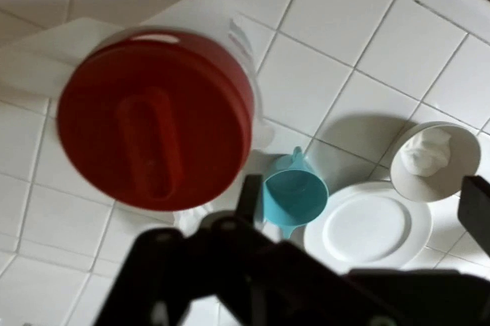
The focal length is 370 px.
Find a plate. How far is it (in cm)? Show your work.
Location: (365, 229)
Opposite edges: (304, 231), (431, 221)
Size in the image = sqrt((431 - 304)**2 + (231 - 221)**2) = 127 px
Real size ~ 20.8 cm
Distance from the camera = focal length * real size / size in the image = 370 * 20.8 / 127 = 60.6 cm
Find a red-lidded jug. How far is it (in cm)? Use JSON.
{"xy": [155, 121], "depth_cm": 21.7}
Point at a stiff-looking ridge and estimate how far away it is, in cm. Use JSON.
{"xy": [151, 146], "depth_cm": 22.5}
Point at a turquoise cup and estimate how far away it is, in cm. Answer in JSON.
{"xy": [295, 196], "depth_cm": 55.6}
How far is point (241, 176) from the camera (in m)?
0.537
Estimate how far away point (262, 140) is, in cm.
51.0
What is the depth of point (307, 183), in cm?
54.6
